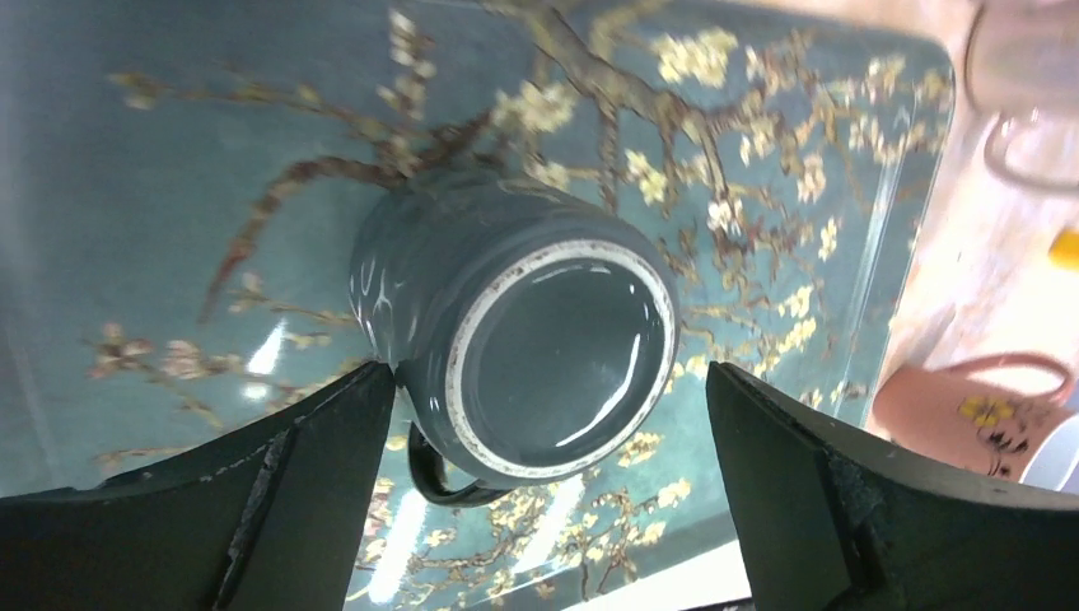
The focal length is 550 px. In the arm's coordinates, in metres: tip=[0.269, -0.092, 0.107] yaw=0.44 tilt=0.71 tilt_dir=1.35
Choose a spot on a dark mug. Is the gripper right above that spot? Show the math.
Dark mug: at (514, 298)
Spot straight below the gripper: (548, 377)
Offset right in the picture ≈ -0.011 m
Offset up in the picture ≈ 0.025 m
Picture right, in the arm's axes = (cos(yaw), sin(yaw)) = (cos(0.44), sin(0.44)) = (0.905, 0.426)
Picture up, in the arm's axes = (-sin(yaw), cos(yaw)) = (-0.426, 0.905)
Move = offset right × picture right + offset up × picture up = -0.011 × (0.905, 0.426) + 0.025 × (-0.426, 0.905) = (-0.021, 0.018) m
Goal = tip + move = (0.269, -0.092) + (-0.021, 0.018) = (0.248, -0.074) m
Distance to move = √((-0.021)² + 0.018²) = 0.028 m
Lined up (within 0.02 m)? 0.028 ≥ 0.02, so no
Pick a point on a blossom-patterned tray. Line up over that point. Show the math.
Blossom-patterned tray: at (219, 121)
Spot straight below the gripper: (548, 377)
Offset right in the picture ≈ -0.070 m
Offset up in the picture ≈ 0.066 m
Picture right, in the arm's axes = (cos(yaw), sin(yaw)) = (cos(0.44), sin(0.44)) = (0.905, 0.426)
Picture up, in the arm's axes = (-sin(yaw), cos(yaw)) = (-0.426, 0.905)
Move = offset right × picture right + offset up × picture up = -0.070 × (0.905, 0.426) + 0.066 × (-0.426, 0.905) = (-0.091, 0.030) m
Goal = tip + move = (0.269, -0.092) + (-0.091, 0.030) = (0.178, -0.062) m
Distance to move = √((-0.091)² + 0.030²) = 0.096 m
Already lined up (within 0.02 m)? 0.096 ≥ 0.02, so no
